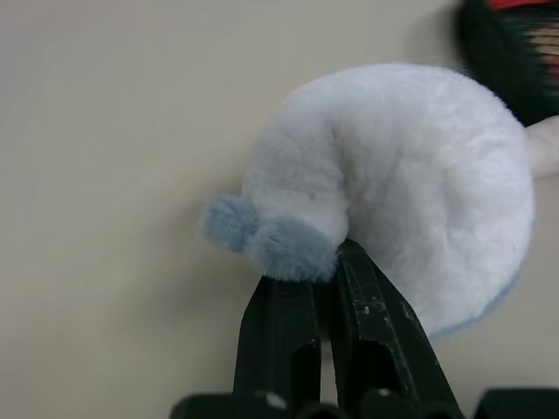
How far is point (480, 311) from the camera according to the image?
85 millimetres

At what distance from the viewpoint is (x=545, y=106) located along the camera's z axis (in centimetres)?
12.0

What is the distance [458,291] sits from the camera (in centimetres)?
8.5

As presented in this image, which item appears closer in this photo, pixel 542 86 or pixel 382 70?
pixel 382 70

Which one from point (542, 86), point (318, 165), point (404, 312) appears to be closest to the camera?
point (404, 312)

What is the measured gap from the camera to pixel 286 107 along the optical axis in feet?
0.29

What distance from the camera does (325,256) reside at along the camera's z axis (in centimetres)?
7.4

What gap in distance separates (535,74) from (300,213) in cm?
11.3

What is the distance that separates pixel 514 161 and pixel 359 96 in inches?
1.62

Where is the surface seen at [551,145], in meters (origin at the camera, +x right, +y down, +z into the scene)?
(0.083, -0.021, 0.103)

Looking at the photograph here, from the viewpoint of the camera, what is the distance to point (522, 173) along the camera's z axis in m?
0.08

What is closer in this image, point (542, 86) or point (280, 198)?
point (280, 198)

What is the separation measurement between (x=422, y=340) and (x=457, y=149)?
0.05 m

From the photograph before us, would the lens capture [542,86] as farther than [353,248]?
Yes

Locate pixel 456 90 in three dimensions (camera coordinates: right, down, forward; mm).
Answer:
(45, -32, 86)

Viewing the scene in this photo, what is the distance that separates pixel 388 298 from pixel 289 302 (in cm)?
2.0

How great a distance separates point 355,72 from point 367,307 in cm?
6.1

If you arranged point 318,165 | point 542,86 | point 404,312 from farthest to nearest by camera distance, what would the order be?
point 542,86, point 318,165, point 404,312

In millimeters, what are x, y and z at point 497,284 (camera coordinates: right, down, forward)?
(54, 17, 85)

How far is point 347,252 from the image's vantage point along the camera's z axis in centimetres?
8.2

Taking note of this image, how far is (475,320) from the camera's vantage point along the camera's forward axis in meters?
0.09

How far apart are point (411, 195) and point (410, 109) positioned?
0.069 ft

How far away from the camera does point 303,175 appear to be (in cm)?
8.5
